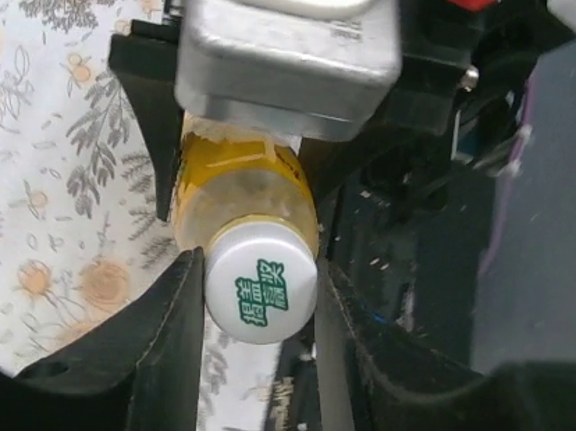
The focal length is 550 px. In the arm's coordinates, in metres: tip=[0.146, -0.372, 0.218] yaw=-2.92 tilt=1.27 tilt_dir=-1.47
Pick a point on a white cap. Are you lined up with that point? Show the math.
White cap: pixel (260, 278)
Spot straight below the gripper: (262, 269)
Error right in the picture ≈ -0.003 m
Error up in the picture ≈ -0.004 m
Picture right, in the arm's axes = (cos(yaw), sin(yaw)) = (cos(-2.92), sin(-2.92)) = (-0.976, -0.220)
Picture up, in the arm's axes = (-sin(yaw), cos(yaw)) = (0.220, -0.976)
Move = error right × picture right + error up × picture up = -0.003 × (-0.976, -0.220) + (-0.004) × (0.220, -0.976) = (0.002, 0.005) m
New position = tip + move = (0.146, -0.372) + (0.002, 0.005) = (0.148, -0.367) m
Distance to move = √(0.002² + 0.005²) = 0.005 m
Lined up (within 0.02 m)? 0.005 < 0.02, so yes
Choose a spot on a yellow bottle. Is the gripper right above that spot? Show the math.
Yellow bottle: pixel (242, 202)
Spot straight below the gripper: (262, 269)
Error right in the picture ≈ -0.002 m
Error up in the picture ≈ 0.024 m
Picture right, in the arm's axes = (cos(yaw), sin(yaw)) = (cos(-2.92), sin(-2.92)) = (-0.976, -0.220)
Picture up, in the arm's axes = (-sin(yaw), cos(yaw)) = (0.220, -0.976)
Move = error right × picture right + error up × picture up = -0.002 × (-0.976, -0.220) + 0.024 × (0.220, -0.976) = (0.007, -0.023) m
New position = tip + move = (0.146, -0.372) + (0.007, -0.023) = (0.153, -0.395) m
Distance to move = √(0.007² + (-0.023)²) = 0.024 m
Lined up (within 0.02 m)? 0.024 ≥ 0.02, so no
